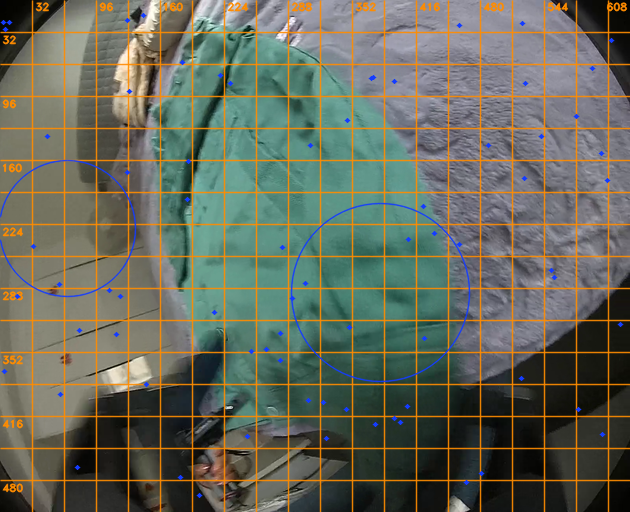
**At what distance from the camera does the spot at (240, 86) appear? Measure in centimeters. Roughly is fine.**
18 cm

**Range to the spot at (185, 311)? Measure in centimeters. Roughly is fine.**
54 cm

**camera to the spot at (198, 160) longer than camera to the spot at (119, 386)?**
no

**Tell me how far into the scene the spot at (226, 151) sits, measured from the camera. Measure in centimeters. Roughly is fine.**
21 cm

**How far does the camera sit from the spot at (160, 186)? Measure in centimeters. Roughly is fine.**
46 cm

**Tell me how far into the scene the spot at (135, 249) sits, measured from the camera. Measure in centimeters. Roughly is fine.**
213 cm

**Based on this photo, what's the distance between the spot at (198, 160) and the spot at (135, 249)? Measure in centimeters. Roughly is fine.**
253 cm

